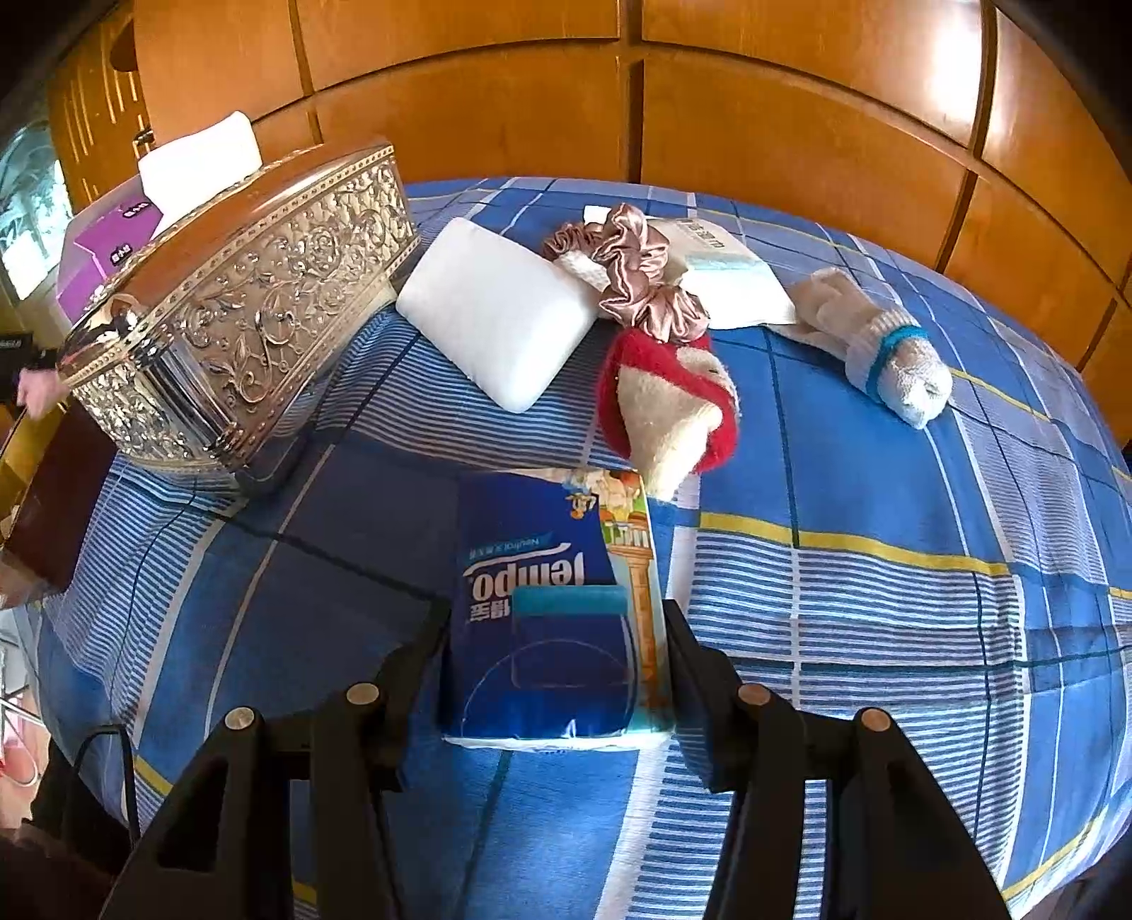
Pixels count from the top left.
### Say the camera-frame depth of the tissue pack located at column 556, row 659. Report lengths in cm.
8.9

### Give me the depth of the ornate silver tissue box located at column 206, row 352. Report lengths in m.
0.095

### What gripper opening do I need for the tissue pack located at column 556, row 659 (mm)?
49

